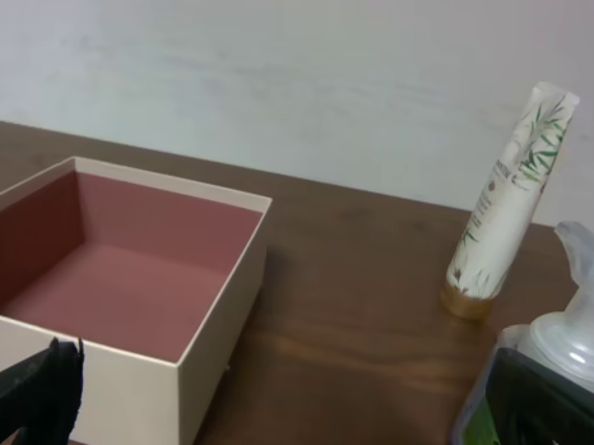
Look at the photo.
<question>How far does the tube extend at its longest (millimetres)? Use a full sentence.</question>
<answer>The longest measurement of the tube is around 205 millimeters.</answer>
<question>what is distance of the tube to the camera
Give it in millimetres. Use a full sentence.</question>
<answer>The camera sees the tube at a depth of 335 millimeters.</answer>
